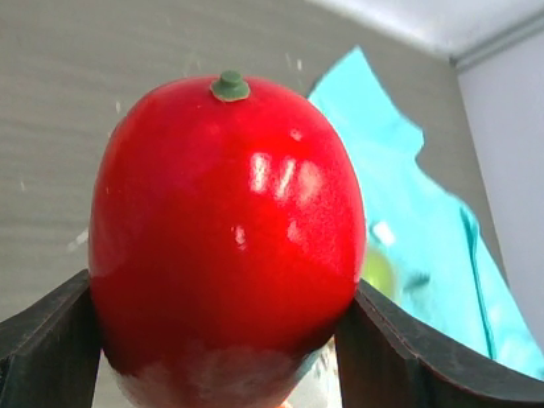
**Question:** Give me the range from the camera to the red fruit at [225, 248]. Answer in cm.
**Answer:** 9.0 cm.

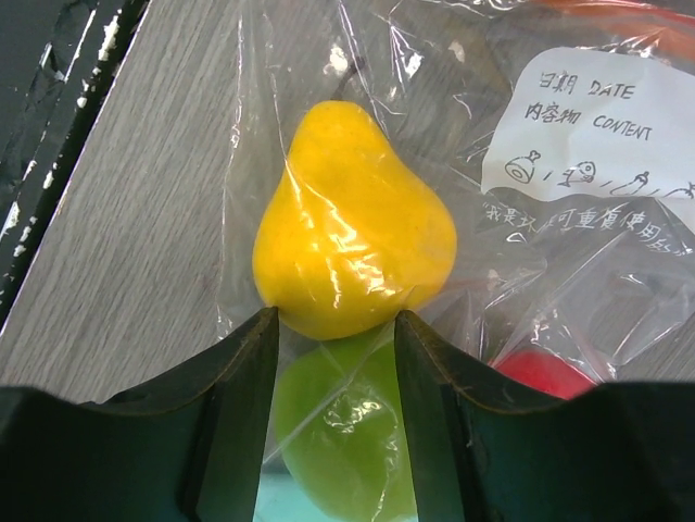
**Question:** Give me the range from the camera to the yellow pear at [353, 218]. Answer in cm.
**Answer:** 13.3 cm.

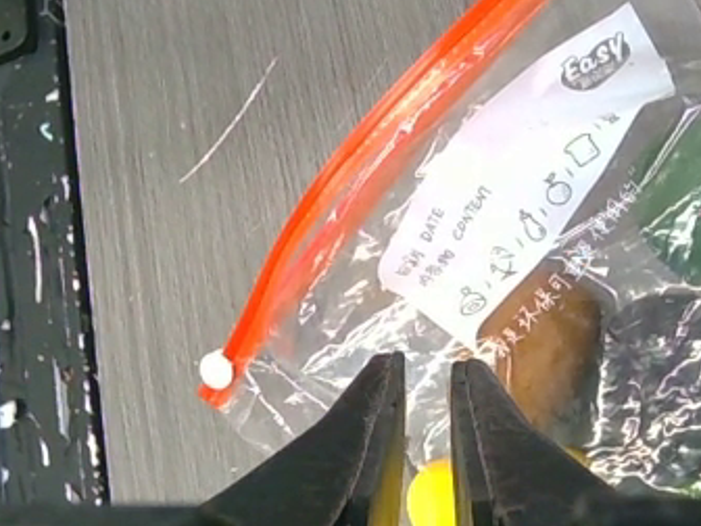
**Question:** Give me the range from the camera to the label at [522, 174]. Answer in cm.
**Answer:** 29.2 cm.

